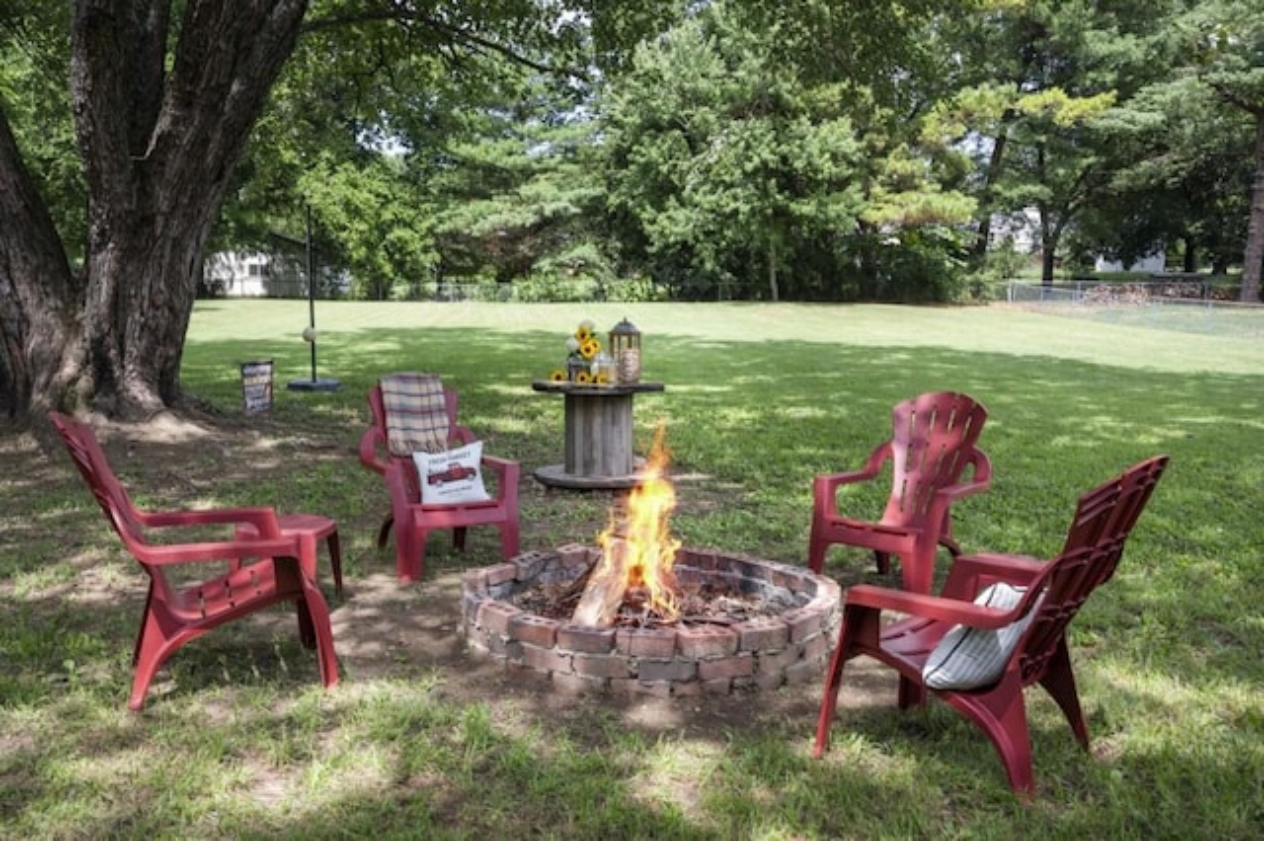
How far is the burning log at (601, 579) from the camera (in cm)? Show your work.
Endpoints: (624, 539), (586, 628)
Physical span ≈ 36.3 cm
Apparent span = √((624 − 586)² + (628 − 539)²) = 97 px
Focal length ≈ 990 px
Distance = focal length × physical span ÷ apparent span = 990 × 36.3 ÷ 97 = 370.5 cm
